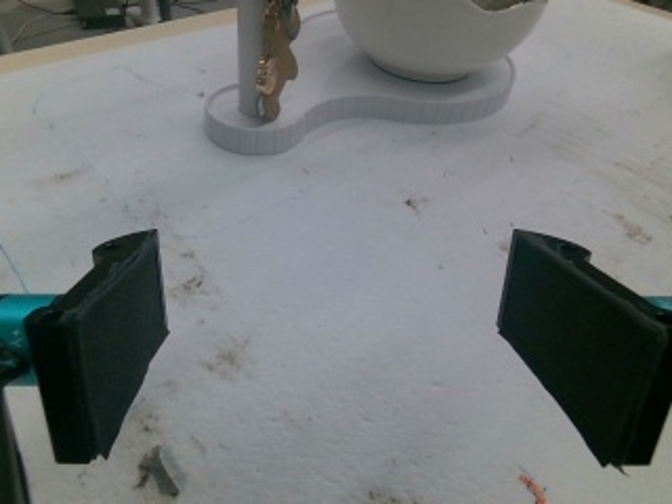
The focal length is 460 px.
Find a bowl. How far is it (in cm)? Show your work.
Location: (431, 38)
Endpoints: (353, 40), (521, 40)
Span in the image = 521 − 353 = 168 px
Real span ≈ 10.3 cm
Distance from the camera = focal length × real span ÷ span in the image = 460 × 10.3 ÷ 168 = 28.2 cm
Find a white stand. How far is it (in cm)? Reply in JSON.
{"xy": [339, 89], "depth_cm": 29.0}
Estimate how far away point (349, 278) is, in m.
0.197
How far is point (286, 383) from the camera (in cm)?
16.1
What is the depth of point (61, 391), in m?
0.070
